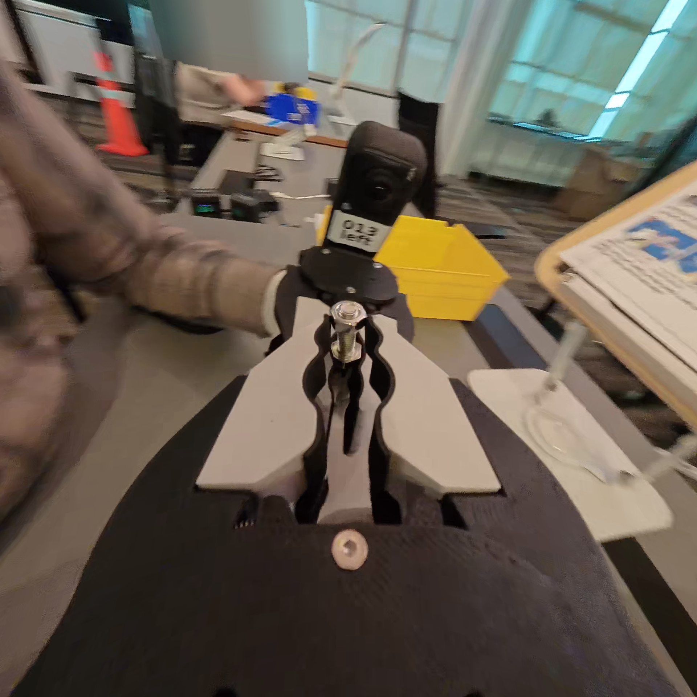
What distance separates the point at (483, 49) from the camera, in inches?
149.3 in.

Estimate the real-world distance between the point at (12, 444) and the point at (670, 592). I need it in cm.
56.7 cm.

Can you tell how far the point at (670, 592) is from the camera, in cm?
27.6 cm.

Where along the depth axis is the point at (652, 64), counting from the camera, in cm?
406.6 cm.

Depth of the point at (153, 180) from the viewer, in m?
2.525 m.

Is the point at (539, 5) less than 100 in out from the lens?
No.

